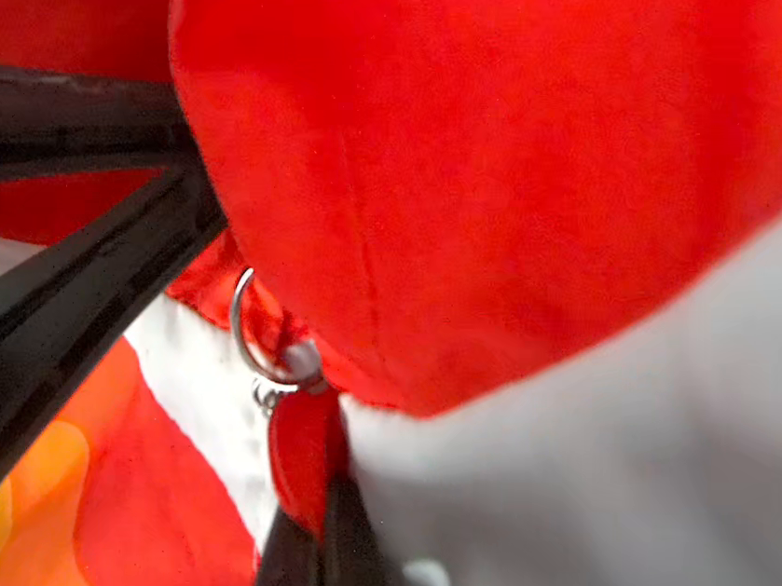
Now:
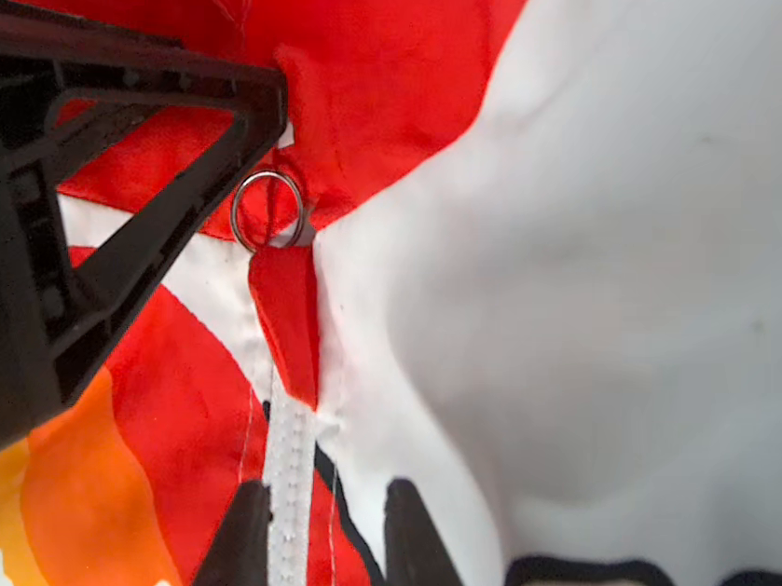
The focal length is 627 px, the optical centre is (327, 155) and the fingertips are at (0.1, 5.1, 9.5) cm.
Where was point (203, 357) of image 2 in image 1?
[187, 482]
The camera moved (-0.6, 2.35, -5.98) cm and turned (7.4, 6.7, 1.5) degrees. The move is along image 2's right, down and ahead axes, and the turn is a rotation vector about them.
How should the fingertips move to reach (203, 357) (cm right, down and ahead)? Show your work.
Same point in image 1: (187, 482)
Lens distortion: small
Without the rotation = (187, 482) rotated by (-7.4, -6.7, -1.5) degrees = (103, 613)
Shift in y = 613 - 357 = 256 px
Pixels from centre = 613 - 155 = 458 px
Depth = (focal length * move down - pixels from centre * move ahead) / shift = (627 * 2.35 - 458 * (-5.98)) / 256 = (1473.45 - (-2738.84)) / 256 = 4212.29 / 256 = 16.5 cm
Right of the camera ~ -3.2 cm
Down from the camera ~ 4.9 cm
From the fingertips = (right, down, depth) - fingertips = (-3.2, 4.9, 16.5) - (0.1, 5.1, 9.5) = (-3.3, -0.2, 7.0) cm
Between the fingers? no
